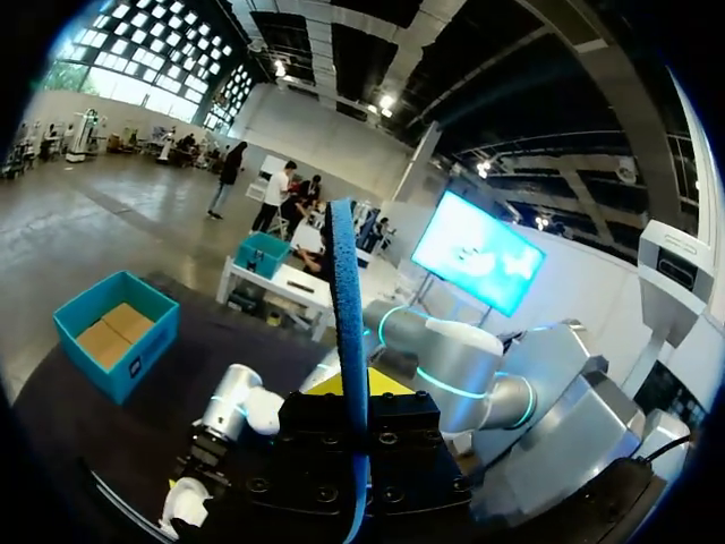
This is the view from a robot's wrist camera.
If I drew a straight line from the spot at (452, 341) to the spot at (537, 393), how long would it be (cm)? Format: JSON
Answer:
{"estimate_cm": 29.7}
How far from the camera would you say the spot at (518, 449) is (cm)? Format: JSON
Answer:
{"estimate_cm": 31.4}
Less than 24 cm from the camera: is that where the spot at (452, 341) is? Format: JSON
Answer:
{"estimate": false}
